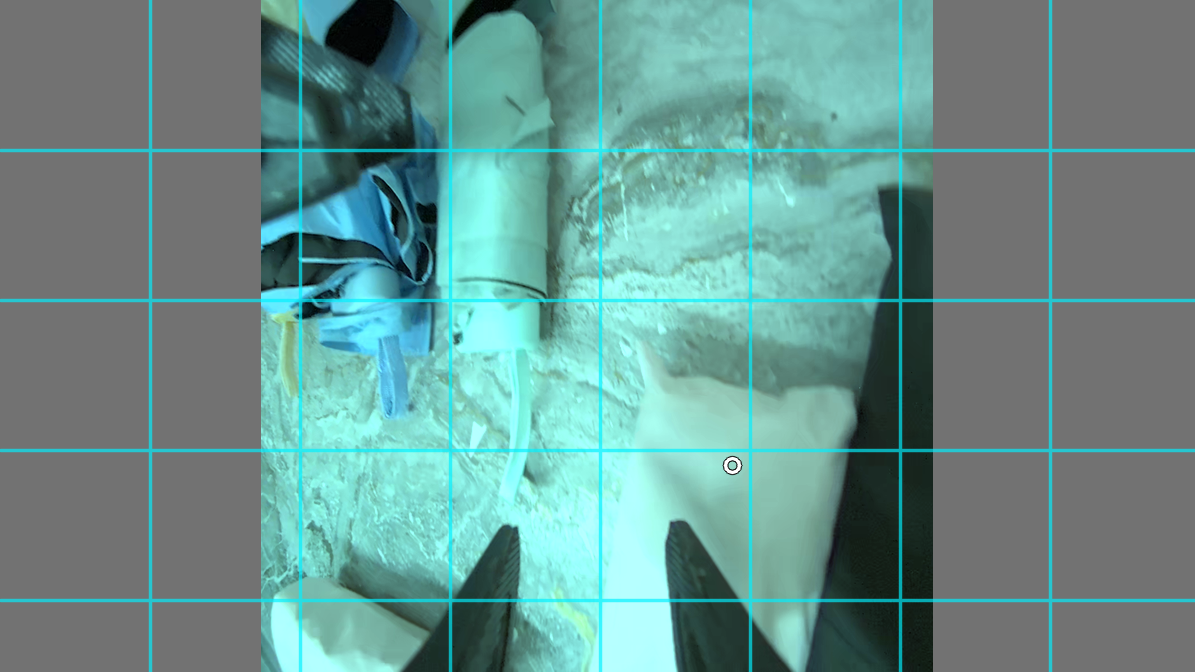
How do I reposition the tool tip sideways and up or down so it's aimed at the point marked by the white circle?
right 0.040m and up 0.002m
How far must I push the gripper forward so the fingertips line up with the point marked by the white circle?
0.024m
